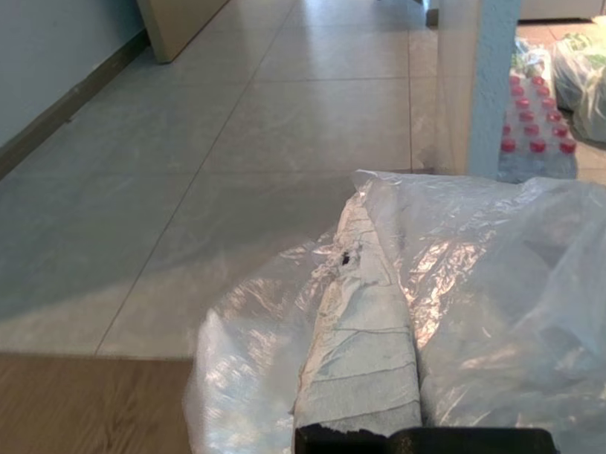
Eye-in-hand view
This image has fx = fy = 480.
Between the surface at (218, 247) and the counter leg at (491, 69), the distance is 0.78 metres.
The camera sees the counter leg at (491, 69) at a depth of 0.51 metres.
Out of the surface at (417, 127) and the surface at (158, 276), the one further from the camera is the surface at (417, 127).
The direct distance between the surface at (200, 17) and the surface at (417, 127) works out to 1.44 metres.
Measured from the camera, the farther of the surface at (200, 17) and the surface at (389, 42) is the surface at (200, 17).
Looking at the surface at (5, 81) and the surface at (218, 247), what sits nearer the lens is the surface at (218, 247).
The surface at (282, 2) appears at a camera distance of 2.65 metres.
